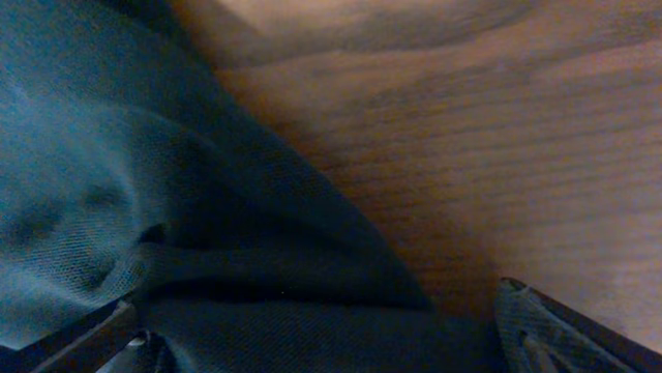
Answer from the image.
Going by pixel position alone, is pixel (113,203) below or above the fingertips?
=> Above.
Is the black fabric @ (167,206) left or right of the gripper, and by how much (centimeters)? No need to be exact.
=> Left 5 centimeters.
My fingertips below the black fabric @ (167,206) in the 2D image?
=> Yes.
